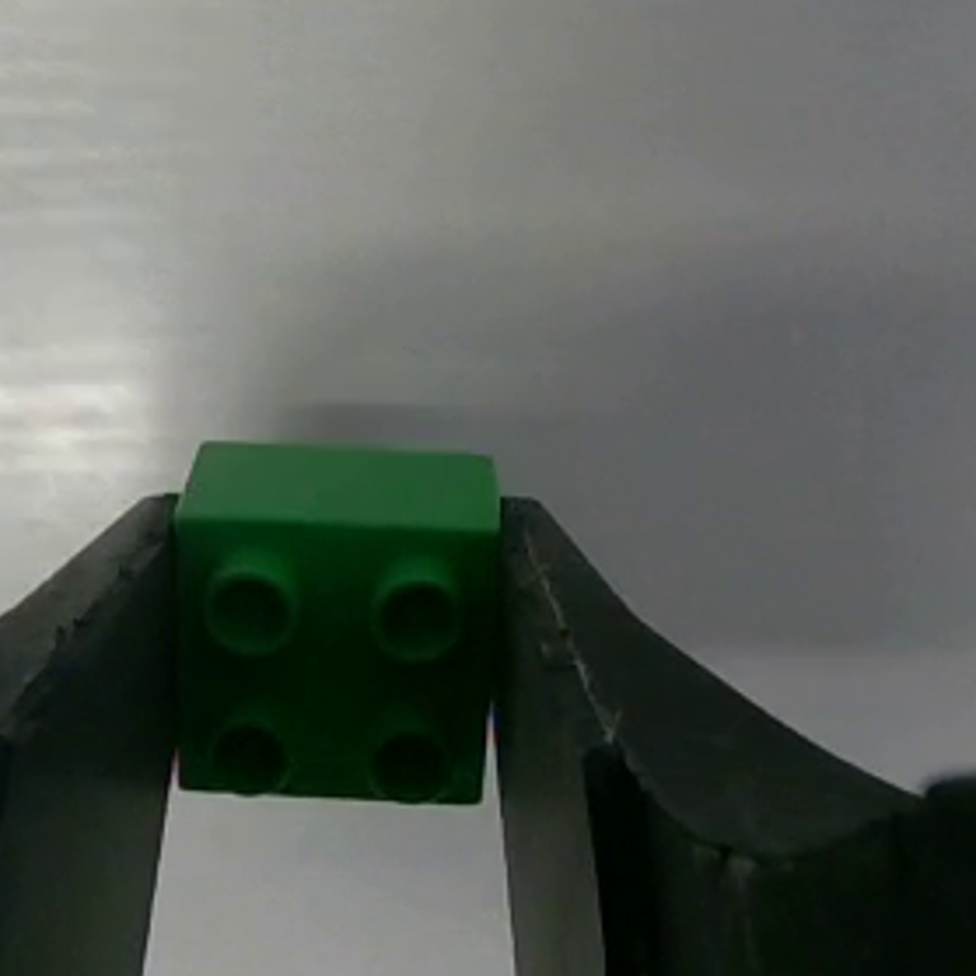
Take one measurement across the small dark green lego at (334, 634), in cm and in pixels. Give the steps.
Actual size ≈ 3.5 cm
Opposite edges: (327, 796), (343, 450)
Size in the image = √((343 − 327)² + (796 − 450)²) = 346 px
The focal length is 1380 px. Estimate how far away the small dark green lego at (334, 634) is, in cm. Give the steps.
Depth = focal length × actual size / size in the image = 1380 × 3.5 / 346 = 14.0 cm
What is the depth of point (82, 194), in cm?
15.6
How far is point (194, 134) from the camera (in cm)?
15.4
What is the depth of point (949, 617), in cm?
17.0
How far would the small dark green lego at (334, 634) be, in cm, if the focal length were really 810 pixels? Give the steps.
Depth = focal length × actual size / size in the image = 810 × 3.5 / 346 = 8.2 cm
